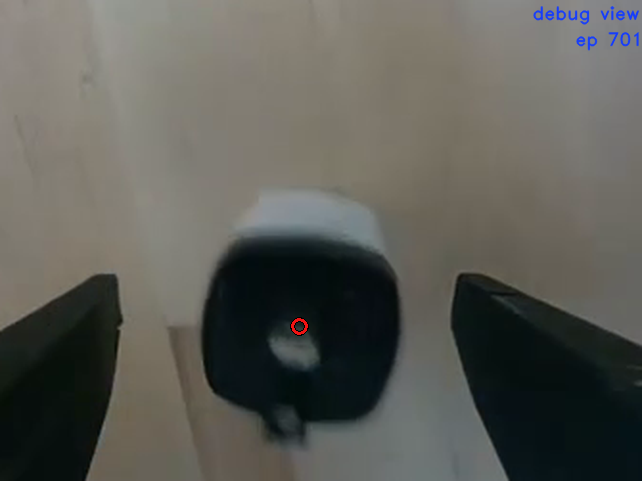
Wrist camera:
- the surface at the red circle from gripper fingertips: 15mm.
